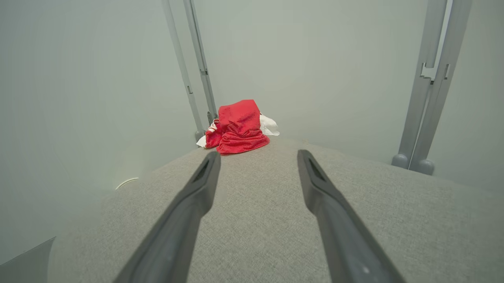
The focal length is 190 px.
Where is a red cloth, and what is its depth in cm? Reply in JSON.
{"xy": [233, 134], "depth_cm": 46.8}
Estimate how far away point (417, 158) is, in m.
0.557
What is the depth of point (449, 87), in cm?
45.1
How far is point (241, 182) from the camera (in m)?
0.344
